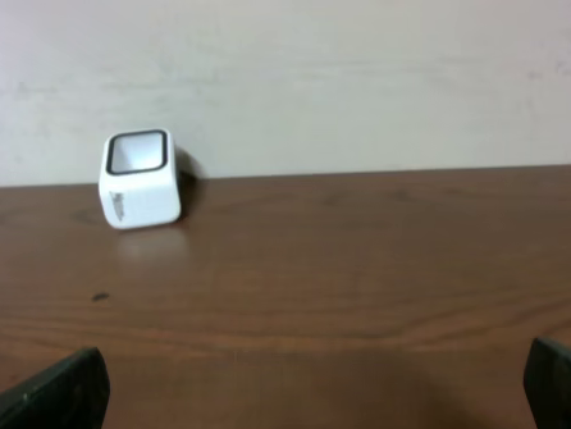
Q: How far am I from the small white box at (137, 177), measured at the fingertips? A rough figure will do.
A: 43 centimetres
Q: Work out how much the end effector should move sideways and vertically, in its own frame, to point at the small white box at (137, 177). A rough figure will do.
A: left by 20 centimetres, down by 7 centimetres
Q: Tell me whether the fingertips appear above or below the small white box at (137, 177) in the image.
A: below
